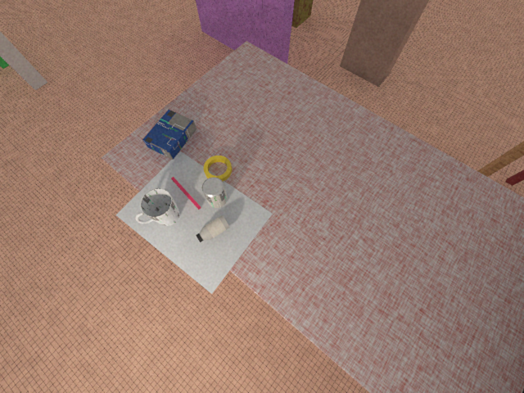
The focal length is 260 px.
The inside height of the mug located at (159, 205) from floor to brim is 12 cm.
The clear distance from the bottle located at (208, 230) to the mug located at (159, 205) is 10 cm.
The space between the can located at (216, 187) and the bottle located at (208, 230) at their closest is 4 cm.
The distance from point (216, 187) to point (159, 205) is 24 cm.
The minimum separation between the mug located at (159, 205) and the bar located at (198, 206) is 5 cm.
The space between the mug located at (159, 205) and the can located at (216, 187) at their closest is 10 cm.
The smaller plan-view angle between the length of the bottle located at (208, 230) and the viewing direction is 56°.
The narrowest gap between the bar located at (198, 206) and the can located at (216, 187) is 3 cm.
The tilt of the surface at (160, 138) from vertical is 90°.
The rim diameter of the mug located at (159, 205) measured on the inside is 10 cm.
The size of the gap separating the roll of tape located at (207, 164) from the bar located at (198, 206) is 9 cm.
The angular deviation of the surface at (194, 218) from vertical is 90°.
